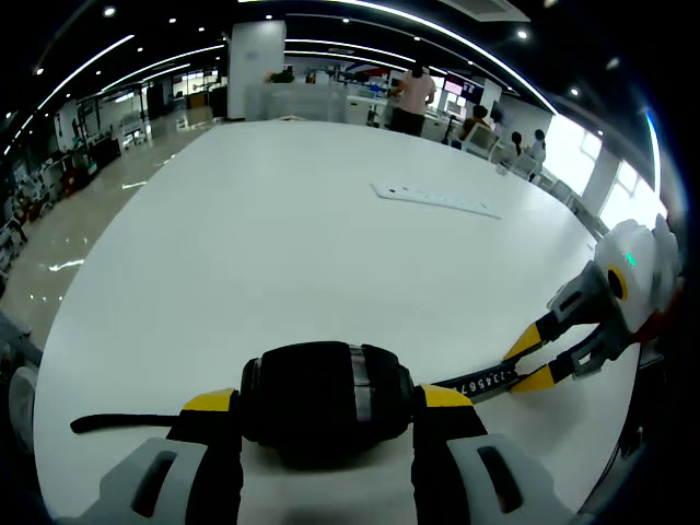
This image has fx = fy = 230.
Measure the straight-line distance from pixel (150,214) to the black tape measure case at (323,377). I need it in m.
Going straight from pixel (150,214) to the black tape measure case at (323,377) covers 0.346 metres.
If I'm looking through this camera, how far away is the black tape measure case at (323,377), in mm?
The range from the camera to the black tape measure case at (323,377) is 75 millimetres.
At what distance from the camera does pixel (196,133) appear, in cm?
Pixel (196,133) sits 304.6 centimetres from the camera.
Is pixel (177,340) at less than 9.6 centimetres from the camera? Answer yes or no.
no
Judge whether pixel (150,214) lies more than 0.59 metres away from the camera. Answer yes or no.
no
